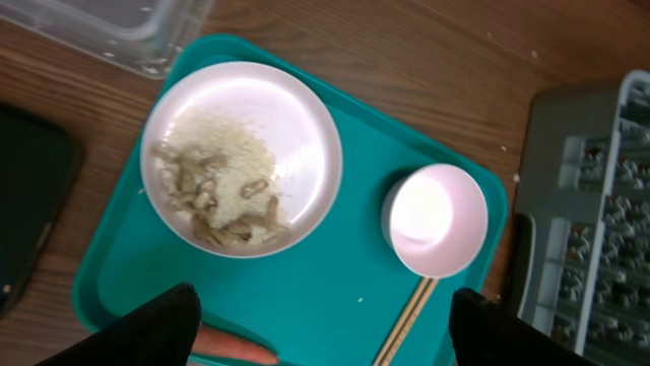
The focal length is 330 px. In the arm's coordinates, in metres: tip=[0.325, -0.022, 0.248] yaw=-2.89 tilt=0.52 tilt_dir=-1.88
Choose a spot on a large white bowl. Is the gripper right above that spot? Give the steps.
Large white bowl: at (247, 90)
Where the gripper would land: (254, 214)
Error right in the image ≈ -0.006 m
Error up in the image ≈ 0.120 m
Image right, in the arm's axes = (cos(yaw), sin(yaw)) = (cos(-2.89), sin(-2.89)) = (-0.969, -0.249)
Image up, in the arm's axes = (-sin(yaw), cos(yaw)) = (0.249, -0.969)
Move = error right * image right + error up * image up = -0.006 * (-0.969, -0.249) + 0.120 * (0.249, -0.969) = (0.036, -0.115) m
Target = tip + move = (0.325, -0.022) + (0.036, -0.115) = (0.361, -0.137) m
Length of the move = sqrt(0.036^2 + (-0.115)^2) = 0.121 m
Lined up (within 0.02 m)? 0.121 >= 0.02, so no
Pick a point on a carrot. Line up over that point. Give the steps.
Carrot: at (217, 344)
Where the gripper would land: (254, 214)
Error right in the image ≈ -0.034 m
Error up in the image ≈ -0.123 m
Image right, in the arm's axes = (cos(yaw), sin(yaw)) = (cos(-2.89), sin(-2.89)) = (-0.969, -0.249)
Image up, in the arm's axes = (-sin(yaw), cos(yaw)) = (0.249, -0.969)
Move = error right * image right + error up * image up = -0.034 * (-0.969, -0.249) + (-0.123) * (0.249, -0.969) = (0.002, 0.128) m
Target = tip + move = (0.325, -0.022) + (0.002, 0.128) = (0.327, 0.106) m
Length of the move = sqrt(0.002^2 + 0.128^2) = 0.128 m
Lined up before the move (within 0.02 m)? 0.128 >= 0.02, so no
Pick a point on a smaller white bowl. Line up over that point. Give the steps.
Smaller white bowl: at (434, 209)
Where the gripper would land: (254, 214)
Error right in the image ≈ 0.210 m
Error up in the image ≈ -0.001 m
Image right, in the arm's axes = (cos(yaw), sin(yaw)) = (cos(-2.89), sin(-2.89)) = (-0.969, -0.249)
Image up, in the arm's axes = (-sin(yaw), cos(yaw)) = (0.249, -0.969)
Move = error right * image right + error up * image up = 0.210 * (-0.969, -0.249) + (-0.001) * (0.249, -0.969) = (-0.204, -0.051) m
Target = tip + move = (0.325, -0.022) + (-0.204, -0.051) = (0.121, -0.073) m
Length of the move = sqrt((-0.204)^2 + (-0.051)^2) = 0.210 m
Lined up before the move (within 0.02 m)? 0.210 >= 0.02, so no
